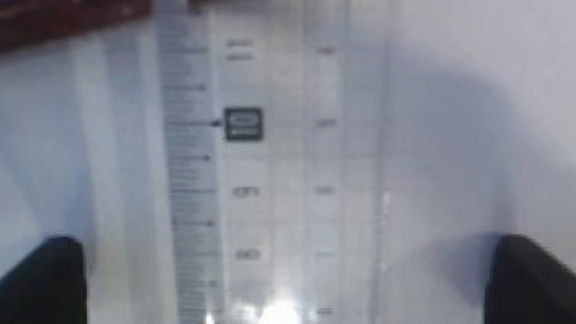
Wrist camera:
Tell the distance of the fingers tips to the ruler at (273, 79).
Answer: 0.037 m
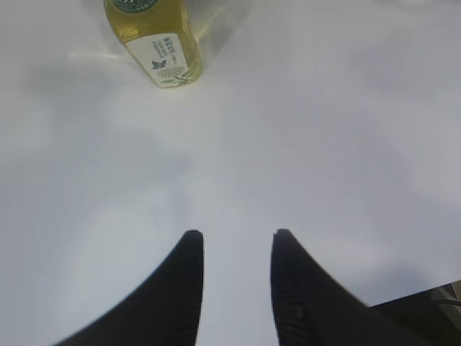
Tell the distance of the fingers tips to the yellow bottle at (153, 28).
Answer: 0.223 m
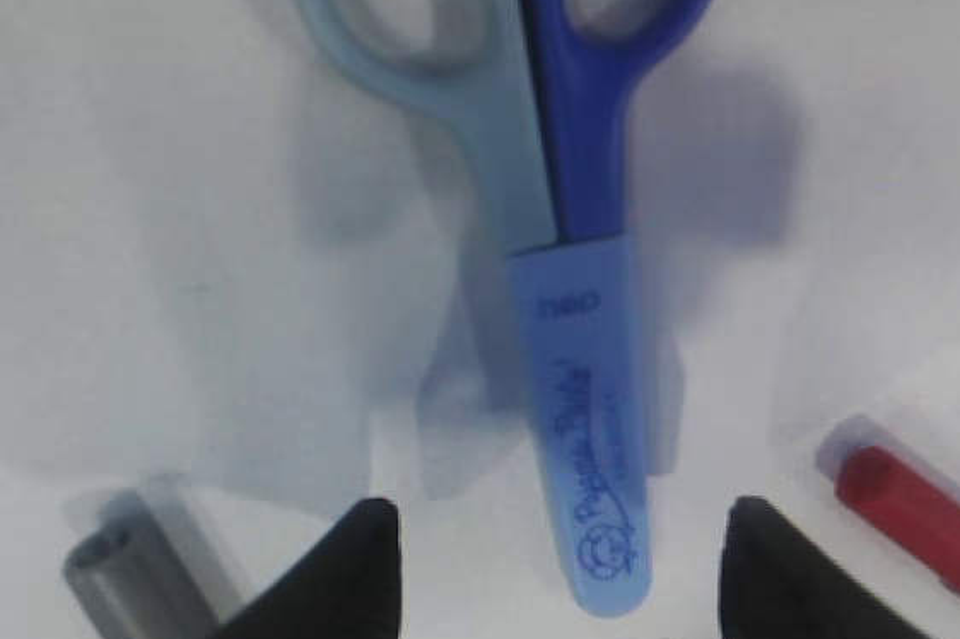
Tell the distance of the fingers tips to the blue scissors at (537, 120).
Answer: 0.061 m
